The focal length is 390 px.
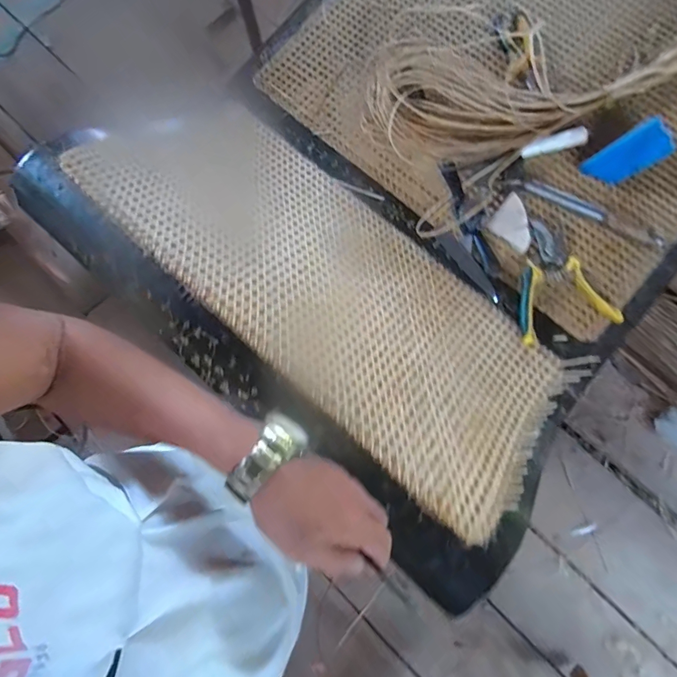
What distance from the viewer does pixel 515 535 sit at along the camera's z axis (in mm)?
412

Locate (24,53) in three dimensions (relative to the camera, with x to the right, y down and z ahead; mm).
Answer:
(-1428, -1296, 1778)

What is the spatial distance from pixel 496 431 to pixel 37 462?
0.46 m

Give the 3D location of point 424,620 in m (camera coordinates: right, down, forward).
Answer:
(0.262, 0.857, 1.185)

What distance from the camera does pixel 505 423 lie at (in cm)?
50.3

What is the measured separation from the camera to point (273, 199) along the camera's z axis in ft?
1.90

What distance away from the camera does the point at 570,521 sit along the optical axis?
1186 mm

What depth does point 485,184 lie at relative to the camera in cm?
60.6

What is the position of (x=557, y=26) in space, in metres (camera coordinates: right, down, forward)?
(0.357, -0.509, 0.636)

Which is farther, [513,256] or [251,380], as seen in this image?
[513,256]

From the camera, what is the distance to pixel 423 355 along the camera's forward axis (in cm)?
50.9

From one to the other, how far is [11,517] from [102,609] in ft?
0.20

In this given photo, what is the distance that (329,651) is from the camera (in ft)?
3.90

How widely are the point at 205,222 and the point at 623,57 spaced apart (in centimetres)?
69.8

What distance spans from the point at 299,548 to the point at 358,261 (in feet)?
1.23

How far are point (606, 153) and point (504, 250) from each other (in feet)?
0.66

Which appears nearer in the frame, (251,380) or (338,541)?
(338,541)

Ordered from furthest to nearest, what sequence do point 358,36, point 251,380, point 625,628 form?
point 625,628 > point 358,36 > point 251,380

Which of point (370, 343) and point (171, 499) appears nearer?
point (171, 499)

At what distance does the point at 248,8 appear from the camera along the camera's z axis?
134.5 centimetres

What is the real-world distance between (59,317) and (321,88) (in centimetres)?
55.2

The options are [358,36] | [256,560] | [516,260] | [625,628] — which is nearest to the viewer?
[256,560]

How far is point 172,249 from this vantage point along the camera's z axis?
48.5 cm
